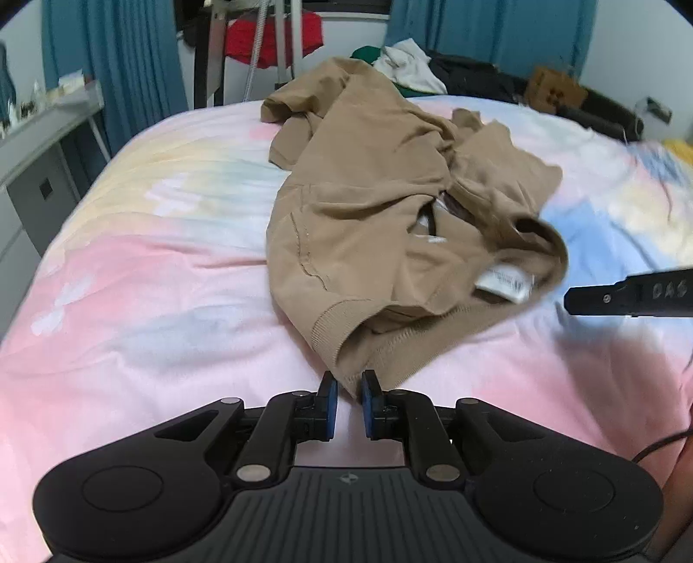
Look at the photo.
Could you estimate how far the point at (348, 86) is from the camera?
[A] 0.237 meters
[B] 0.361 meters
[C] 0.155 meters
[B] 0.361 meters
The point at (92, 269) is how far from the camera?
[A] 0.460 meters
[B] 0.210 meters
[B] 0.210 meters
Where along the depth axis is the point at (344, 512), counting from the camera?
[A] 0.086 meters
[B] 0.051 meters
[B] 0.051 meters
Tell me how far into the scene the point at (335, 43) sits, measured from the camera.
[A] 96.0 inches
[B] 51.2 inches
[B] 51.2 inches
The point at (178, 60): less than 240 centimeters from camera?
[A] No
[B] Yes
[B] Yes
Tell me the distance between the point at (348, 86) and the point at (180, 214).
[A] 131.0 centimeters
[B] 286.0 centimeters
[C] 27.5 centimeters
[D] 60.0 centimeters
[C] 27.5 centimeters
